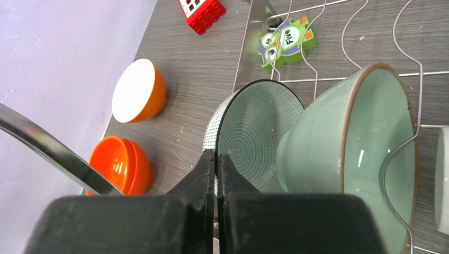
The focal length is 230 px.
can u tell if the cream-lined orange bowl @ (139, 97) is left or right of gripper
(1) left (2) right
1
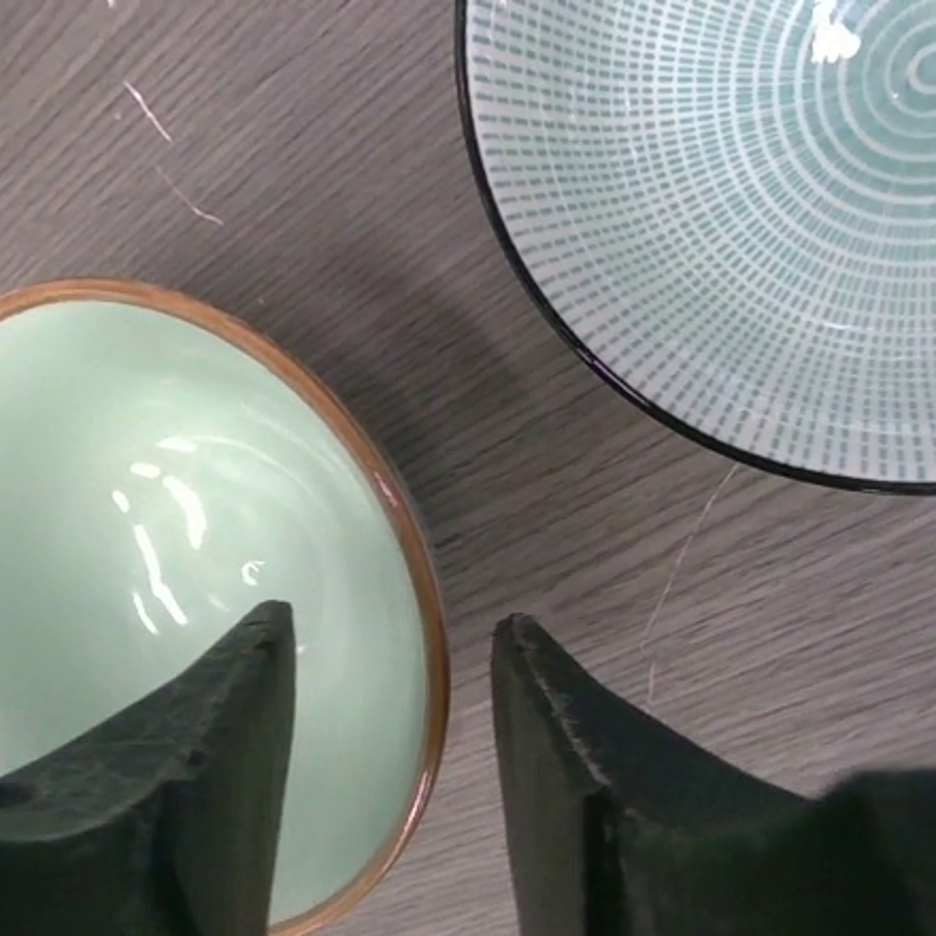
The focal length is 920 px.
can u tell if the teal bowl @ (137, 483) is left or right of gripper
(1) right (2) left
2
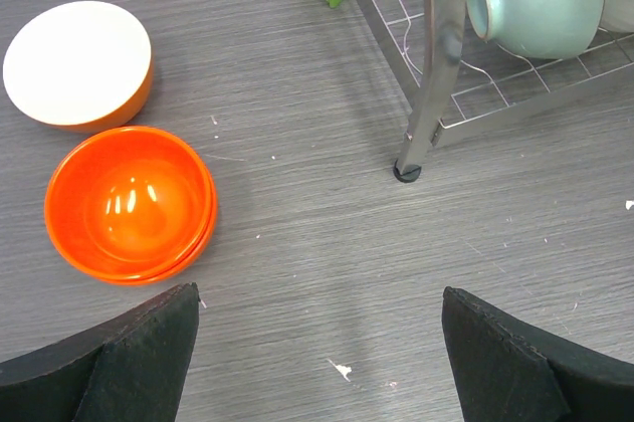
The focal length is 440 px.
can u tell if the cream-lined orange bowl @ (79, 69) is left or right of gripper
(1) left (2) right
1
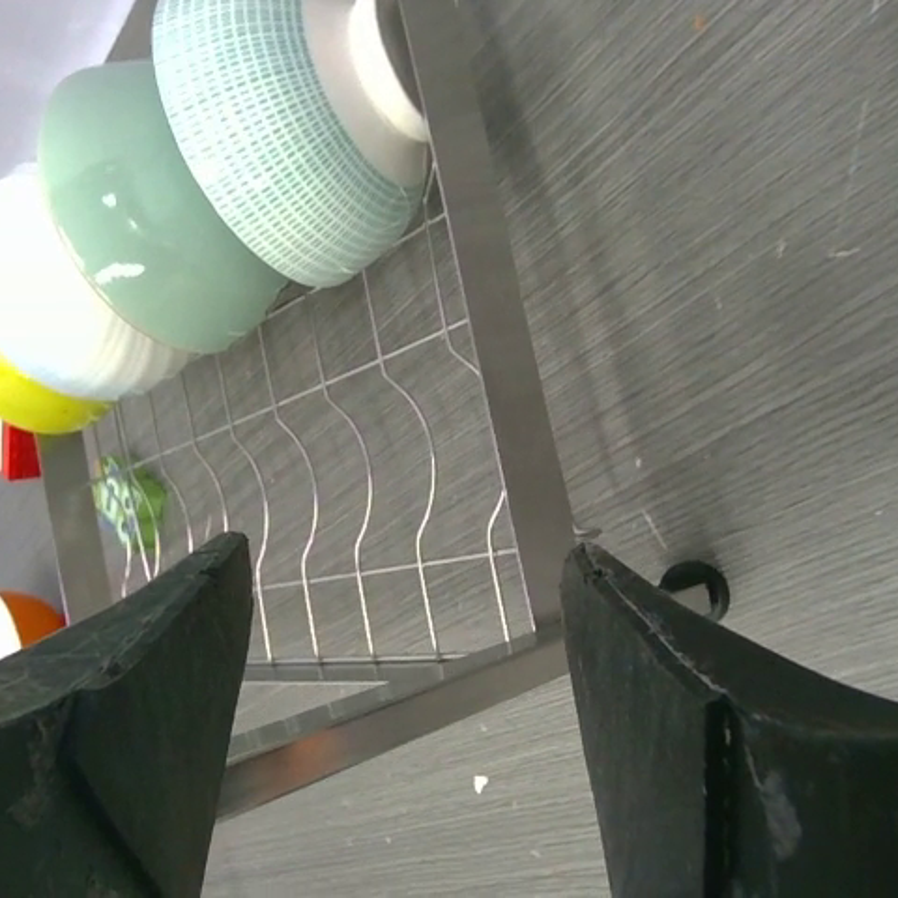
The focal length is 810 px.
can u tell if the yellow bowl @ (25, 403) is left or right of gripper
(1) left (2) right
1
